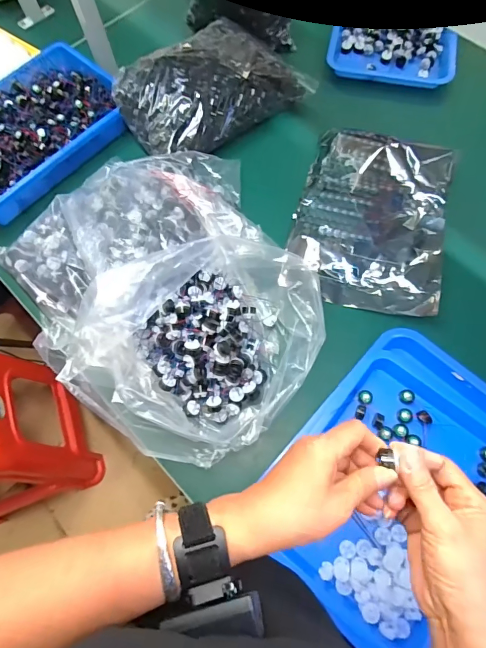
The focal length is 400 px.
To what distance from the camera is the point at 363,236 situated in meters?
0.696

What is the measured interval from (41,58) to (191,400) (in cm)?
77.9

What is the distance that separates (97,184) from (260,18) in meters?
0.517

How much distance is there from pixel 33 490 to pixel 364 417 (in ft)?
3.345

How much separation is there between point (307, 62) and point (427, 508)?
2.970 ft

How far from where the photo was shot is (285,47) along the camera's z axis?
0.879m

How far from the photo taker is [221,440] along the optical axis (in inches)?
22.22

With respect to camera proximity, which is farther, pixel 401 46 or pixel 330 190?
pixel 401 46

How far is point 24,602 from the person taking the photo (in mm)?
241

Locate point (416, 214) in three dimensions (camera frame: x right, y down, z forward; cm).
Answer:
(30.1, -18.9, 68.9)

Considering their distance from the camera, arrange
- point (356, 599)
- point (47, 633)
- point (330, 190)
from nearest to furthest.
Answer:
point (47, 633)
point (356, 599)
point (330, 190)

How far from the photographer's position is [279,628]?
0.289 m

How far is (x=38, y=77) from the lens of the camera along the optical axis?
2.614ft

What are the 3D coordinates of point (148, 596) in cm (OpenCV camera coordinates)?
(-6.3, 18.0, 26.3)

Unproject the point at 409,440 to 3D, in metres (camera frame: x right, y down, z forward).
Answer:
(0.242, 0.168, 0.577)

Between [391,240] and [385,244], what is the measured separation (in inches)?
0.46

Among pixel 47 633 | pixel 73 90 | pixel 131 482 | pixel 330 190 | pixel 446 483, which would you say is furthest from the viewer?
pixel 131 482

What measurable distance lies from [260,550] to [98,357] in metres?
0.319

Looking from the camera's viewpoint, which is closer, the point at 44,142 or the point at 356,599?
the point at 356,599

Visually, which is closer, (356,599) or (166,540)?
(166,540)

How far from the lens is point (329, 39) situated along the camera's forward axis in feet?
2.885

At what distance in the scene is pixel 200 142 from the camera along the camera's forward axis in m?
0.740

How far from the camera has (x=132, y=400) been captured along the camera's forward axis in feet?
1.761
